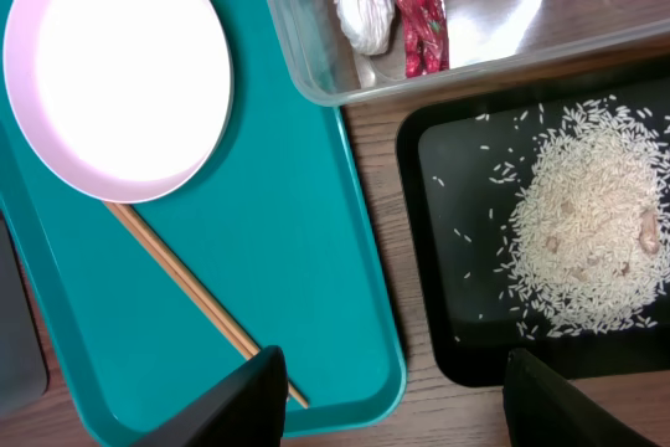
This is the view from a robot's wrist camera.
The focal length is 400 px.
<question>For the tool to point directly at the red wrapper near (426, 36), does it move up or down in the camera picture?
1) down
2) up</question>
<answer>2)</answer>
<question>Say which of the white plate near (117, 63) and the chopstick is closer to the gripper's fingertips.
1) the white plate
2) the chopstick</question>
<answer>2)</answer>
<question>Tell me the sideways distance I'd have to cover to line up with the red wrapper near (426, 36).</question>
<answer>right: 2 centimeters</answer>
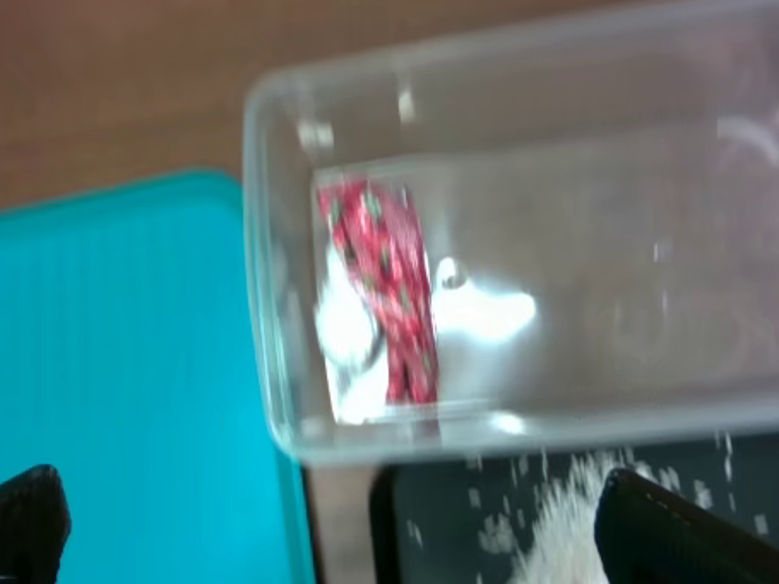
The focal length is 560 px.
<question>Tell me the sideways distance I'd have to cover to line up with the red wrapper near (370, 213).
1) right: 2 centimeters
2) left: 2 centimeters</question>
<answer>1)</answer>
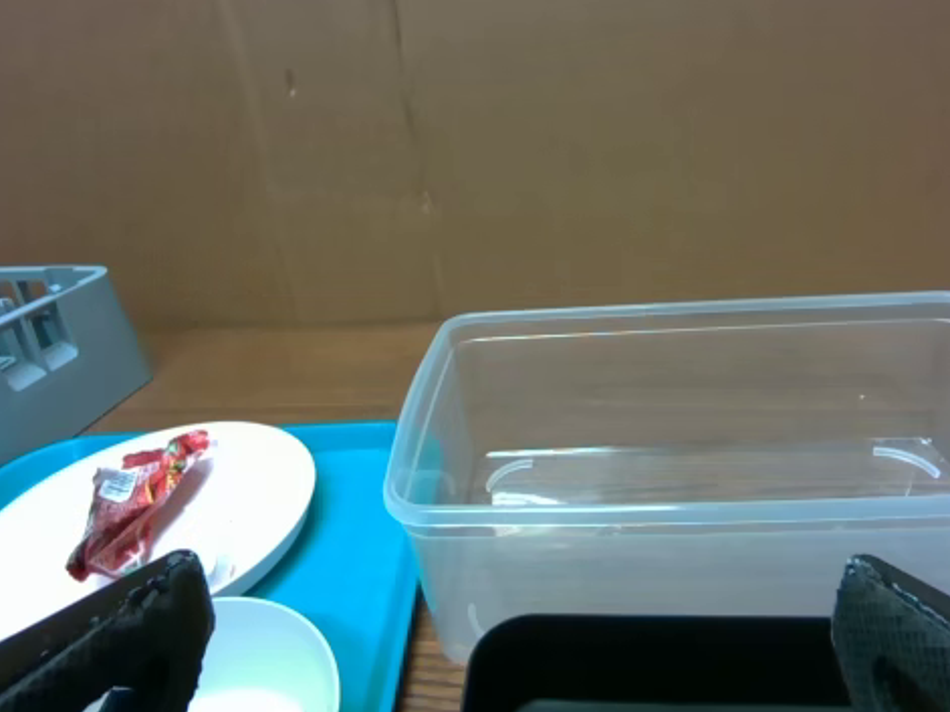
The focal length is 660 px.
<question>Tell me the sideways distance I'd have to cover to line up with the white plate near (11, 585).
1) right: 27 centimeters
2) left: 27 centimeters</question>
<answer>2)</answer>
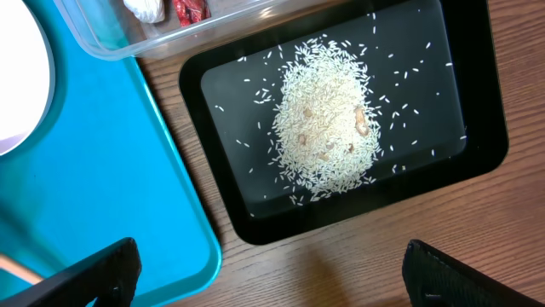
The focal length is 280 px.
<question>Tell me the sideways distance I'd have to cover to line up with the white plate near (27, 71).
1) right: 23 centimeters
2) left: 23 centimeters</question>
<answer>2)</answer>
